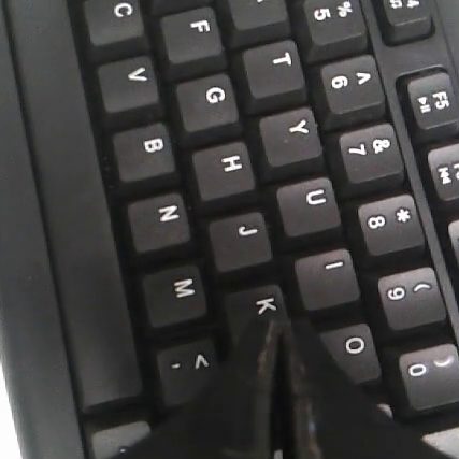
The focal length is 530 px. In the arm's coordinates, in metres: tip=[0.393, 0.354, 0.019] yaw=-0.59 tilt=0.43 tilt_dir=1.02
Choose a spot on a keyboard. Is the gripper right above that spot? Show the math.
Keyboard: at (230, 160)
Where the gripper would land: (279, 378)
Gap right in the image ≈ -0.014 m
Gap up in the image ≈ 0.055 m
Image right, in the arm's axes = (cos(yaw), sin(yaw)) = (cos(-0.59), sin(-0.59)) = (0.831, -0.556)
Image up, in the arm's axes = (-sin(yaw), cos(yaw)) = (0.556, 0.831)
Move = gap right · image right + gap up · image up = -0.014 · (0.831, -0.556) + 0.055 · (0.556, 0.831) = (0.019, 0.053) m
Goal = tip + move = (0.393, 0.354) + (0.019, 0.053) = (0.412, 0.407) m
Length of the move = √(0.019² + 0.053²) = 0.056 m
Lined up (within 0.02 m)? 0.056 ≥ 0.02, so no
